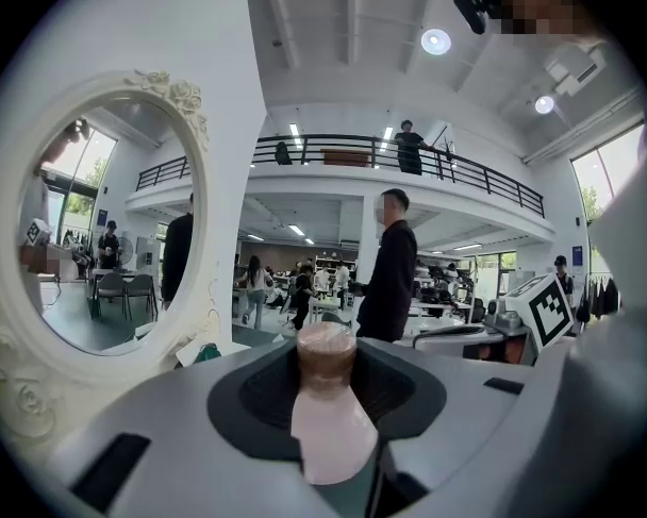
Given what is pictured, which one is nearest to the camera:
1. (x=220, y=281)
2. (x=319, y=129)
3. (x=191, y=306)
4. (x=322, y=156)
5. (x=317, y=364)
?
(x=317, y=364)

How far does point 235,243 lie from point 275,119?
16.502 ft

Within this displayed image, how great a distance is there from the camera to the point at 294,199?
292.3cm

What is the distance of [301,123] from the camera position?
3.808 meters

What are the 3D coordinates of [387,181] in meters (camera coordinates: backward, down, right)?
(-2.288, -1.220, 1.007)

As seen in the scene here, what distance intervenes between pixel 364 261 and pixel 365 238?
0.331 metres

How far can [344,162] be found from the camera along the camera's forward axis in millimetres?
2605

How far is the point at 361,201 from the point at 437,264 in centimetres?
176.5

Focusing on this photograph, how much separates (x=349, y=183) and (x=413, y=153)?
1452 millimetres

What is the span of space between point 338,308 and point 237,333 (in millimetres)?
1930

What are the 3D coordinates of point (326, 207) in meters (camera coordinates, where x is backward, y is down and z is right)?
(-3.335, -1.090, 0.057)

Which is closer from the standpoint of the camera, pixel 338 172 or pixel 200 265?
pixel 200 265

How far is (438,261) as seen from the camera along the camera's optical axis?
252.2 cm

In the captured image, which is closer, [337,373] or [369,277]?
[337,373]

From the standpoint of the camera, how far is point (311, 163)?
2.677 meters

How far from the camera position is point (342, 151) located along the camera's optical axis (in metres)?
2.599

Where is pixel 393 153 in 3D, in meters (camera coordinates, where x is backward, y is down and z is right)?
(-2.575, -1.980, 1.305)

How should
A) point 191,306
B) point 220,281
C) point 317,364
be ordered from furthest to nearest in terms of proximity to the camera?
point 220,281, point 191,306, point 317,364

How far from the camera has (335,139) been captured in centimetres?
268.2

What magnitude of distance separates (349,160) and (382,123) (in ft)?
7.780

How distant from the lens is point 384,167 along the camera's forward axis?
2.582m

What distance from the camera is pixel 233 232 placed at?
61.4 centimetres
